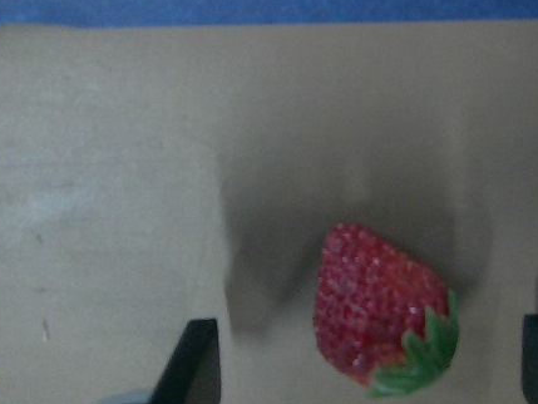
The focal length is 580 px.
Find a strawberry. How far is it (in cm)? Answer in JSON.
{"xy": [385, 311], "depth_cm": 12.4}
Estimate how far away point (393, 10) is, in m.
0.133
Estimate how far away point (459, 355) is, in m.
0.158
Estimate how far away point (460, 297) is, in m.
0.153
